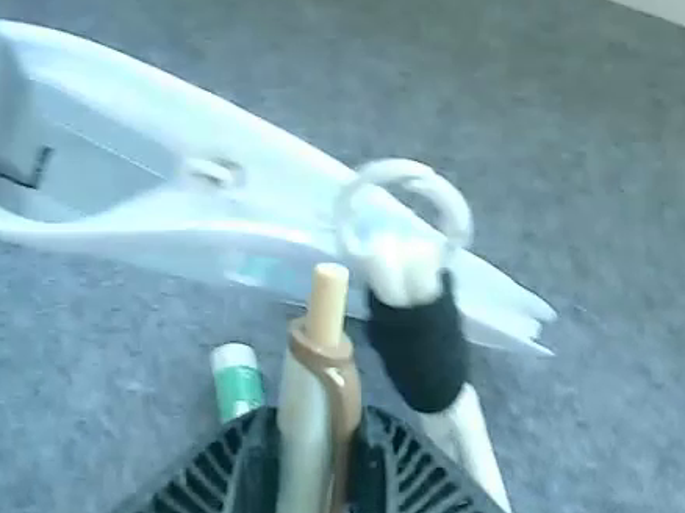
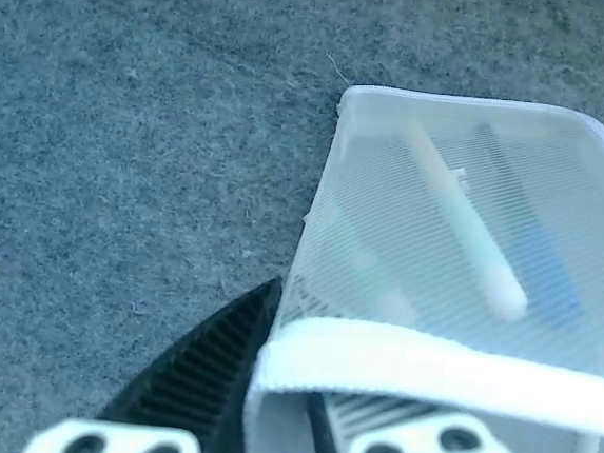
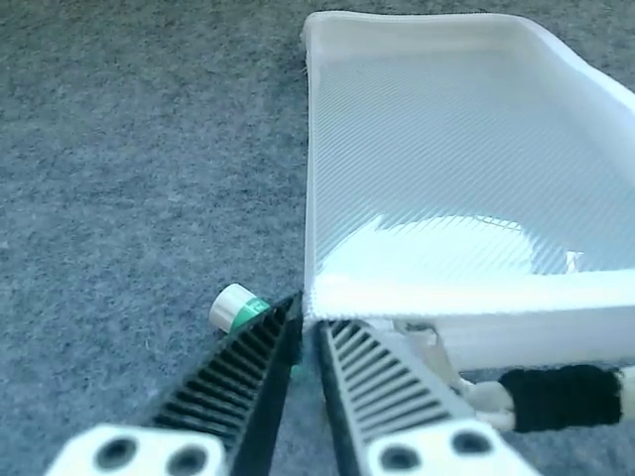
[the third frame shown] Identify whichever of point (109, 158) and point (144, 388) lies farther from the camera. point (109, 158)
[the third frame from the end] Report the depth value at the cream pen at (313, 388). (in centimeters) 12.1 cm
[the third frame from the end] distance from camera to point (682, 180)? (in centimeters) 36.8 cm
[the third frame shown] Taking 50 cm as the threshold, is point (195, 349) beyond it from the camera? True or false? false
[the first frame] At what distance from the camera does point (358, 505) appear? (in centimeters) 12.1 cm
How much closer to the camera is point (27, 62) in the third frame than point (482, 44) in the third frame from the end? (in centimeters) 16.4 cm
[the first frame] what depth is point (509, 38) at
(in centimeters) 46.6 cm
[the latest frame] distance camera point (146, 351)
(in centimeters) 20.3 cm
